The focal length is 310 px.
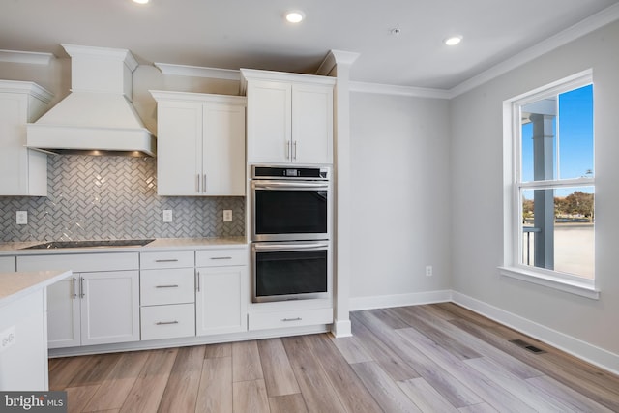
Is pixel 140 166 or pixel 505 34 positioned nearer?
pixel 505 34

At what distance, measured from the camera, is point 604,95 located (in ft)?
7.61

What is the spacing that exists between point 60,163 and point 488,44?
4120 millimetres

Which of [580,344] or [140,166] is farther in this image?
[140,166]

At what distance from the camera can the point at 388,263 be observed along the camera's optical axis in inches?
148

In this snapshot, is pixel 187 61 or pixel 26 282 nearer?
pixel 26 282

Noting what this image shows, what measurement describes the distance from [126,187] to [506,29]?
12.1 feet

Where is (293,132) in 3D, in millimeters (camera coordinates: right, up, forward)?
(-147, 677, 2842)

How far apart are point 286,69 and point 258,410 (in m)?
3.01

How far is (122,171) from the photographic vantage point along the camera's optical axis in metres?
3.06

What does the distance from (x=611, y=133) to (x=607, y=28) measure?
77 cm

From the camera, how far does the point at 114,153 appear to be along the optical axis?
9.63 ft

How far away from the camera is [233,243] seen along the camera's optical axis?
282 centimetres

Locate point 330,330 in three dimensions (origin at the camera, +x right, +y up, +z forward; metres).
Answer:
(0.20, -1.20, 3.00)

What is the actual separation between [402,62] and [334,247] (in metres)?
1.97

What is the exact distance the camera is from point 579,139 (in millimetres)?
2617

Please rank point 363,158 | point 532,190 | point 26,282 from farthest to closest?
point 363,158
point 532,190
point 26,282

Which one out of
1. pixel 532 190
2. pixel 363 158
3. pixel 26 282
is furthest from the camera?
pixel 363 158

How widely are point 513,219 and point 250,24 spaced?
3114mm

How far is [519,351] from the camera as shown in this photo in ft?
8.48

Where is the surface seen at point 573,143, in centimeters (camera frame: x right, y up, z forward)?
(228, 54, 267)

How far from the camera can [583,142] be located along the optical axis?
8.50ft

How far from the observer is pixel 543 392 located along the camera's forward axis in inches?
80.4
